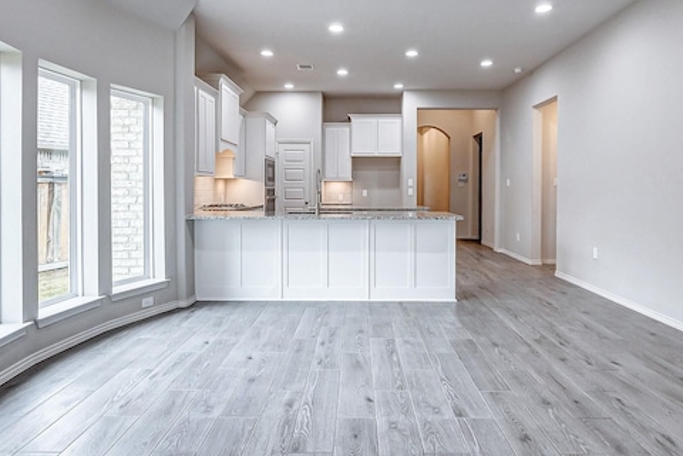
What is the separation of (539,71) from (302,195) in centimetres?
429

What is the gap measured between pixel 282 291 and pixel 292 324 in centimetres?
85

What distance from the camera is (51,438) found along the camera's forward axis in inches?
83.7

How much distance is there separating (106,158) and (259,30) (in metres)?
2.23

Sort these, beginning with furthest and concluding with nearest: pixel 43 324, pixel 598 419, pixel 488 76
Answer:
1. pixel 488 76
2. pixel 43 324
3. pixel 598 419

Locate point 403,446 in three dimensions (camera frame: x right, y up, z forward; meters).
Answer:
(0.27, -0.95, 1.97)

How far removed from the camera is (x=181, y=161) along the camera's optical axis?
14.2 ft

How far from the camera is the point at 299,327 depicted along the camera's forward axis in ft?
12.4

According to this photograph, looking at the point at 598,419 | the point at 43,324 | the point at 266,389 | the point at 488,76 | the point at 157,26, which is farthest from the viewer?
the point at 488,76

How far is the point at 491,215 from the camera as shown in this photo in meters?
8.34

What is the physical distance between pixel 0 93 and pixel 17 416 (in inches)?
76.5

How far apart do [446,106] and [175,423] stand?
678cm

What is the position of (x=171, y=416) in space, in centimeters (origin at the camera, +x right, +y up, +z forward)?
(-84, -93, 229)

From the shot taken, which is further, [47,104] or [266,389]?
[47,104]

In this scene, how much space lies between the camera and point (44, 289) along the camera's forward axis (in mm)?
3383

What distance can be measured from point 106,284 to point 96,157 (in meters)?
1.03

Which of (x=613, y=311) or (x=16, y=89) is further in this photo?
(x=613, y=311)

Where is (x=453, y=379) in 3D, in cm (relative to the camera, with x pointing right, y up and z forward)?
(67, -90, 267)

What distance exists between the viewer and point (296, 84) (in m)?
7.33

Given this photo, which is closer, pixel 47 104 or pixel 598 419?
pixel 598 419

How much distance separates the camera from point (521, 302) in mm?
4460

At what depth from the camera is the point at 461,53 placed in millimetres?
5542

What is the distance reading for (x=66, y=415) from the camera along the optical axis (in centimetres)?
234
